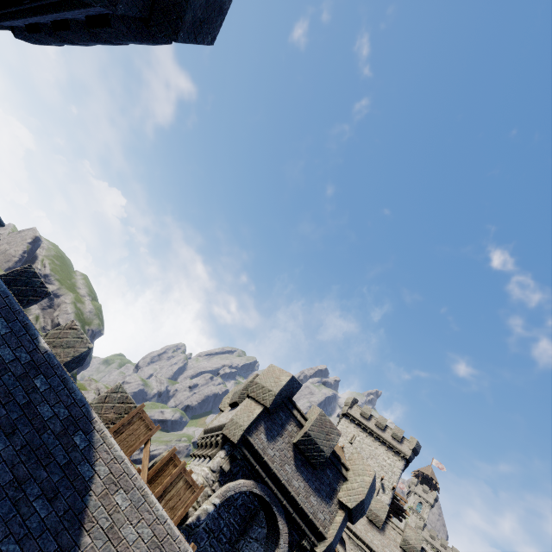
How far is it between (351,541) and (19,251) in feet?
304

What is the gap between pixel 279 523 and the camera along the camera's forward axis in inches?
400

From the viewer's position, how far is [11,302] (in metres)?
6.40

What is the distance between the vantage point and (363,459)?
12258mm

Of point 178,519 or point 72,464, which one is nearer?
point 72,464

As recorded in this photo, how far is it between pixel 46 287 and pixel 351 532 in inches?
1158

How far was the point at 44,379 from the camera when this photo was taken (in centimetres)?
596

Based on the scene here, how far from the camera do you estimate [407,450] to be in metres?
39.8

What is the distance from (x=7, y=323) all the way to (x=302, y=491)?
11160 mm

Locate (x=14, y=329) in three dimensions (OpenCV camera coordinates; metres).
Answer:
(-5.86, 1.19, 6.18)

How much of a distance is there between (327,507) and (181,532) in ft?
18.3

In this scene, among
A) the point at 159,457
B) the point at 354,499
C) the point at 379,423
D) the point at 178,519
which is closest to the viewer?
the point at 178,519

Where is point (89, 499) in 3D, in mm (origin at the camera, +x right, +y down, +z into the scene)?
(-3629, 4349, 5363)

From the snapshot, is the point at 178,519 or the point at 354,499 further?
the point at 354,499

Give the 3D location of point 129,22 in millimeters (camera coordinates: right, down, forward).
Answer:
(-3927, -6800, 7414)

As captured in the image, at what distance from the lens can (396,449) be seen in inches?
1574

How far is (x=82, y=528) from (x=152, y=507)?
1.19 meters

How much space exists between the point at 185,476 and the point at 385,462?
132 feet

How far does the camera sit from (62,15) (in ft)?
25.0

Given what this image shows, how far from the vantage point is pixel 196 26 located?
669cm

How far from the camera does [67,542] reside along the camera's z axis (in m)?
4.99

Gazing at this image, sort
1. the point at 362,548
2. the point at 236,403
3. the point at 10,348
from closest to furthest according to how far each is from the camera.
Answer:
1. the point at 10,348
2. the point at 236,403
3. the point at 362,548
